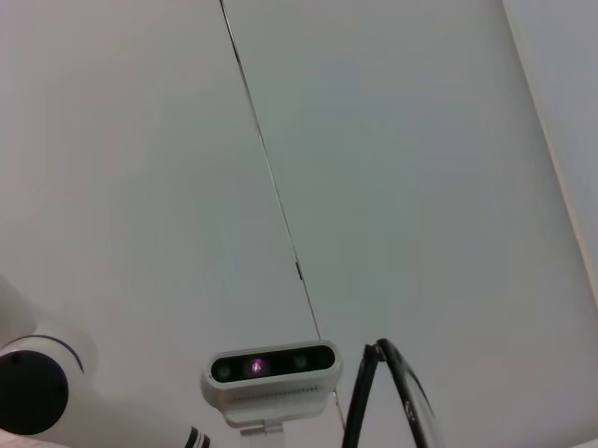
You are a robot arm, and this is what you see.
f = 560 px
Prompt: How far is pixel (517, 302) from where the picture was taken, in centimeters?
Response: Roughly 83.5 cm from the viewpoint.

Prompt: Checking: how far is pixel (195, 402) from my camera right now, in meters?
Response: The depth is 0.790 m.

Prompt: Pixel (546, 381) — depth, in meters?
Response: 0.825 m from the camera.

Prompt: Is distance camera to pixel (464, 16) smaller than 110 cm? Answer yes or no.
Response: yes

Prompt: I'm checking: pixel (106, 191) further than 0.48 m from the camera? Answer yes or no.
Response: yes

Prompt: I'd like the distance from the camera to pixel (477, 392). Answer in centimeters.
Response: Close to 82.0 cm.

